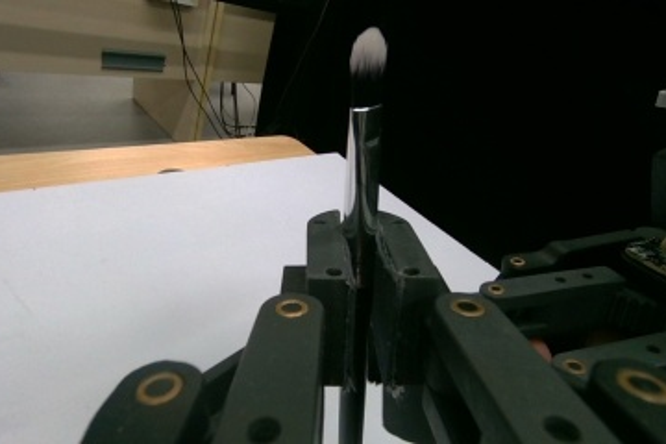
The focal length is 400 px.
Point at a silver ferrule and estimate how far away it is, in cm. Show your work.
Pixel: (359, 215)
Edge pixels: (356, 276), (366, 108)
Size in the image = √((366 - 356)² + (276 - 108)²) = 168 px
Physical size ≈ 3.7 cm
Distance = focal length · physical size / size in the image = 400 · 3.7 / 168 = 8.8 cm
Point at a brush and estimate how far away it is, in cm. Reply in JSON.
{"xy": [369, 52], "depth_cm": 8.4}
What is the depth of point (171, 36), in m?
1.40
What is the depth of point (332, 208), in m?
0.48
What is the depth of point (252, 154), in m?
0.58
